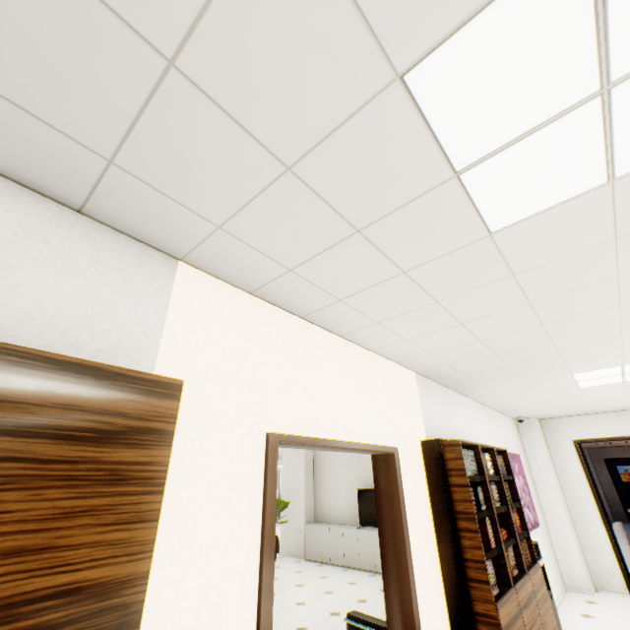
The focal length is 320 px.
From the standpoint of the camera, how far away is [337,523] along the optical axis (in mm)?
8531

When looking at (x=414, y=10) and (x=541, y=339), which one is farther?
(x=541, y=339)

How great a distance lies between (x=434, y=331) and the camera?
2.76 meters

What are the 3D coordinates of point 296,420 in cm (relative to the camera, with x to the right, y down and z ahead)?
(-12, 71, 211)

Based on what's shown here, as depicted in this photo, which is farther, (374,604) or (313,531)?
(313,531)

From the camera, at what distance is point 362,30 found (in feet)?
2.96

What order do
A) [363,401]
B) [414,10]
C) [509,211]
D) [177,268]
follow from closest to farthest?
[414,10] → [509,211] → [177,268] → [363,401]

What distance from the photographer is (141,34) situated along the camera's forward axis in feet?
2.96

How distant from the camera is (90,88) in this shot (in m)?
1.02

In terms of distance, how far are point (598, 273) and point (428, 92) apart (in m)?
1.78

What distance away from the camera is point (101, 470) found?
2.96 feet

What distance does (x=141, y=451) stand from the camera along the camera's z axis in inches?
39.0

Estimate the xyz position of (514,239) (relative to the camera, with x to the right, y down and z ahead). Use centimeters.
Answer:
(108, -41, 171)

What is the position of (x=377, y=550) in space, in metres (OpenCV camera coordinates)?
(1.41, 5.32, 7.11)

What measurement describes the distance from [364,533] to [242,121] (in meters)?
8.72

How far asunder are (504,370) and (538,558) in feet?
8.02

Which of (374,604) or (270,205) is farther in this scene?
(374,604)

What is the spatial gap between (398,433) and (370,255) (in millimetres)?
2010

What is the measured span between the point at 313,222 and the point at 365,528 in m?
8.45

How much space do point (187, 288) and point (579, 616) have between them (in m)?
7.16

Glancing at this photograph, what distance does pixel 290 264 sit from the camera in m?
1.87

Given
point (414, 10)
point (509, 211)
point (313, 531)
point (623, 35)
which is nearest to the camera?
point (414, 10)

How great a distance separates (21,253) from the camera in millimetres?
1273
